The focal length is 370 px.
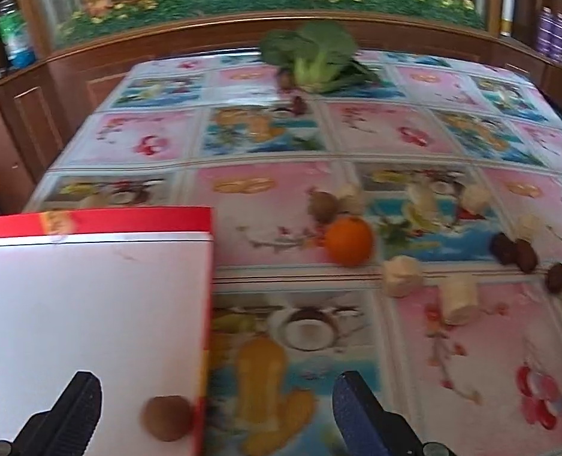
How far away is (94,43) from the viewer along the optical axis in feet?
3.655

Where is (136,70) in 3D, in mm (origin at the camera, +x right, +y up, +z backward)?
(-245, 295, -589)

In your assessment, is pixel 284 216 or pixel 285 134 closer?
pixel 284 216

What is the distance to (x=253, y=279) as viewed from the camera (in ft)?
0.782

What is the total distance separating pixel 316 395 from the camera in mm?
178

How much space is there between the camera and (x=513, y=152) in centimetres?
38.6

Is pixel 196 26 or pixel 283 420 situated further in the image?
pixel 196 26

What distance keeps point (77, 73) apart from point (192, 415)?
4.705ft

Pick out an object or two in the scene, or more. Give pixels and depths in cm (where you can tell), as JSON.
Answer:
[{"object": "red-rimmed white tray", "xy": [202, 307]}, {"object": "kiwi", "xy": [167, 418], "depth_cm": 14.5}]

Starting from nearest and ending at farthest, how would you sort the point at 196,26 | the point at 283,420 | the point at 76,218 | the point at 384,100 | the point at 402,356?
the point at 283,420 → the point at 402,356 → the point at 76,218 → the point at 384,100 → the point at 196,26

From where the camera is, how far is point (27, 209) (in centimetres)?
28.8

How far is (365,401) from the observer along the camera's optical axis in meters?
0.089

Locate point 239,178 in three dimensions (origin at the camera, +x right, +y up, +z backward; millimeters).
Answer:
(-36, 45, -327)

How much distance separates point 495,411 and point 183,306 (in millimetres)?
199

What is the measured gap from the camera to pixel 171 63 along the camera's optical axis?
615 millimetres

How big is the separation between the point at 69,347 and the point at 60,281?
59 mm

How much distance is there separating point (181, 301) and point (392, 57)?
58.0 centimetres

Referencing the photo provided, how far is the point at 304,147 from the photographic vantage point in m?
0.365
